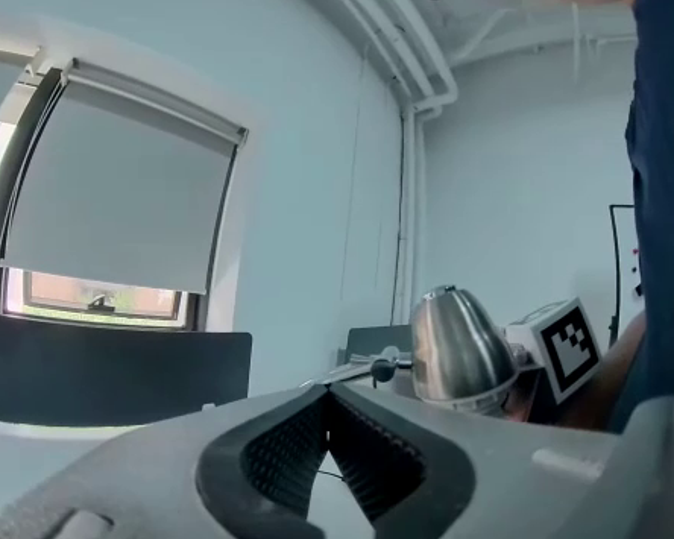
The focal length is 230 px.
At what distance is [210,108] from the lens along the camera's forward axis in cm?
71.3

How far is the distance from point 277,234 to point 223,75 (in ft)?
2.044

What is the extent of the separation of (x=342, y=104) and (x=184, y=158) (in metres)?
0.866

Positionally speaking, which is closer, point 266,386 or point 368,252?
point 266,386

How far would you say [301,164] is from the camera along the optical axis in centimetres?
88.8

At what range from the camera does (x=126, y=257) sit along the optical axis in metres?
0.576

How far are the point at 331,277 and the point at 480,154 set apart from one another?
1.486 metres

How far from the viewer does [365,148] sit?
123.4cm

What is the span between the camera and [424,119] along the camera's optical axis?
5.567ft

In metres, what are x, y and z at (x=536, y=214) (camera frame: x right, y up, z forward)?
(1.292, 0.361, 1.197)

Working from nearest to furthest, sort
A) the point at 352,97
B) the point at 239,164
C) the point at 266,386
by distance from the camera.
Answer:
the point at 266,386 → the point at 239,164 → the point at 352,97

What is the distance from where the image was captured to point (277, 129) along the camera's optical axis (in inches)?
31.47

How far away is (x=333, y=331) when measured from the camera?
101.5 centimetres

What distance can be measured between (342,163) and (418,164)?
2.894ft

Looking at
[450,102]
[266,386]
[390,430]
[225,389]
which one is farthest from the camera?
[450,102]

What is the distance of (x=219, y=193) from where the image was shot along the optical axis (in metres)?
0.814

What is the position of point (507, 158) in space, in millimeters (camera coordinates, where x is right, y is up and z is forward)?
(1216, 797, 1331)

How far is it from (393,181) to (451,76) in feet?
3.260

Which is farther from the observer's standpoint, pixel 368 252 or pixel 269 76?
pixel 368 252

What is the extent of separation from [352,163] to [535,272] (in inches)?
50.39

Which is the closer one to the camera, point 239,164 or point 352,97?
point 239,164

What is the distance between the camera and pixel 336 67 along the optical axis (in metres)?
1.073

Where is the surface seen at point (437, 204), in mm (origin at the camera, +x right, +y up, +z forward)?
(757, 493, 1613)
